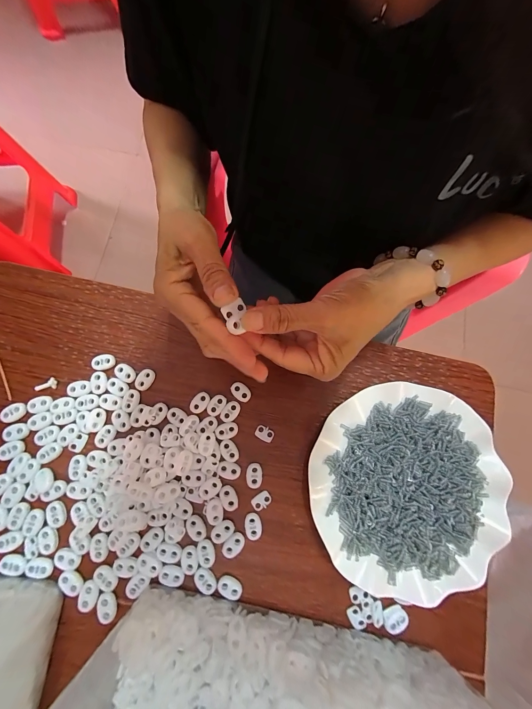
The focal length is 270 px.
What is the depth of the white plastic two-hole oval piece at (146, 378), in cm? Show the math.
Edge pixels: (151, 369), (138, 390)
True size ≈ 2.5 cm
Size in the image = √((151 − 138)² + (390 − 369)²) = 25 px
Depth = focal length × true size / size in the image = 270 × 2.5 / 25 = 27.0 cm
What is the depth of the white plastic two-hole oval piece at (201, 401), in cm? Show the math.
Edge pixels: (204, 392), (194, 413)
True size ≈ 2.4 cm
Size in the image = √((204 − 194)² + (413 − 392)²) = 23 px
Depth = focal length × true size / size in the image = 270 × 2.4 / 23 = 28.2 cm
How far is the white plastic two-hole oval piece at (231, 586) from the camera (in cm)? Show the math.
Edge pixels: (229, 575), (229, 600)
True size ≈ 2.3 cm
Size in the image = 600 − 575 = 25 px
Depth = focal length × true size / size in the image = 270 × 2.3 / 25 = 24.8 cm
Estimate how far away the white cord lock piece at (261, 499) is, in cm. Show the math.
Edge pixels: (252, 506), (270, 495)
True size ≈ 2.0 cm
Size in the image = √((270 − 252)² + (506 − 495)²) = 21 px
Depth = focal length × true size / size in the image = 270 × 2.0 / 21 = 25.7 cm
